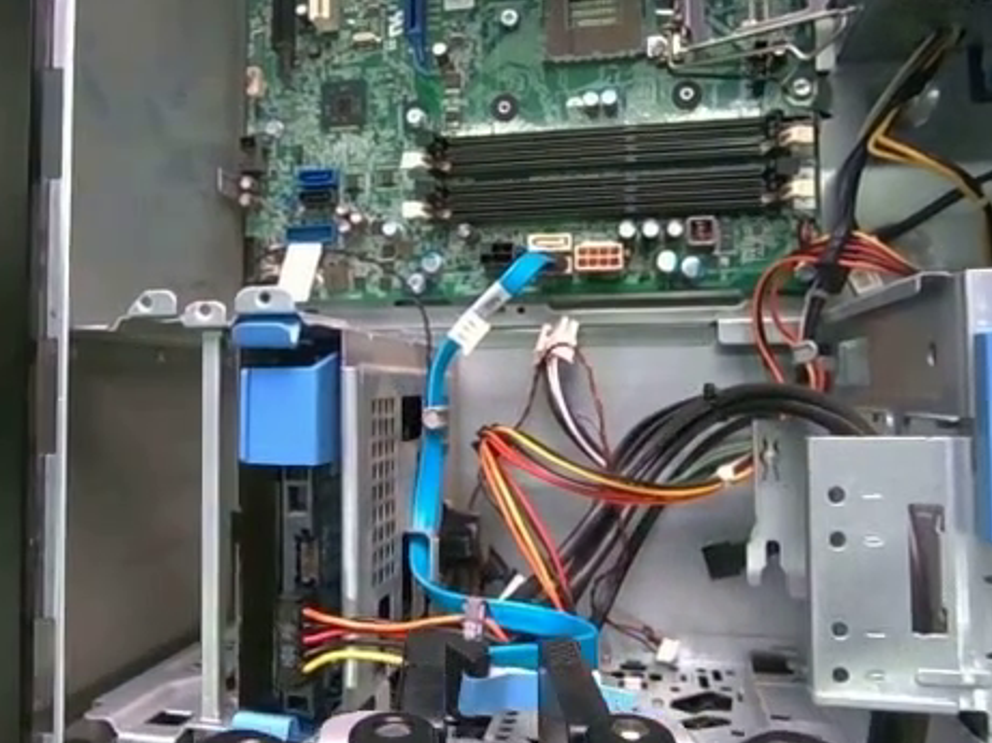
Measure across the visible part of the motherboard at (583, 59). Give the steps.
Actual size ~ 24.4 cm
Edges: (250, 59), (814, 59)
Size in pixels = 814 - 250 = 564 px
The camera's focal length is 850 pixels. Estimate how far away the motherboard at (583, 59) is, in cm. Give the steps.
Depth = focal length * actual size / size in pixels = 850 * 24.4 / 564 = 36.8 cm
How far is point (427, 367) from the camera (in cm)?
31.9
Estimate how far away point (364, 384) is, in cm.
25.2
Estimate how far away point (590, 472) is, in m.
0.29
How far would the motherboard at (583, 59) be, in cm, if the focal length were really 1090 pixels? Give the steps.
Depth = focal length * actual size / size in pixels = 1090 * 24.4 / 564 = 47.2 cm
